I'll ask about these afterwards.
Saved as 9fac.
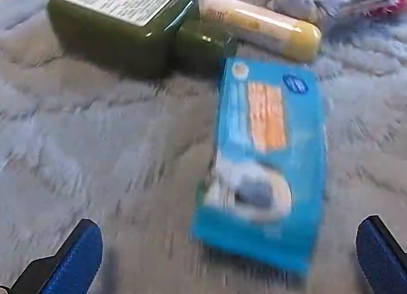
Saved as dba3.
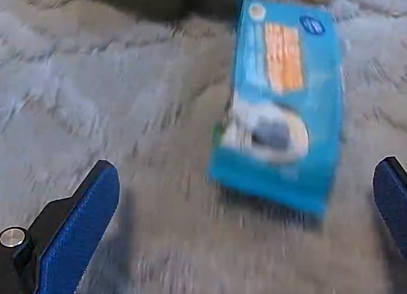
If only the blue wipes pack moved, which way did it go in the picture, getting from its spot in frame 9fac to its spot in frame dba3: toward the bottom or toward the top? Toward the top
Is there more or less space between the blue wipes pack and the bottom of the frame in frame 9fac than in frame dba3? Less
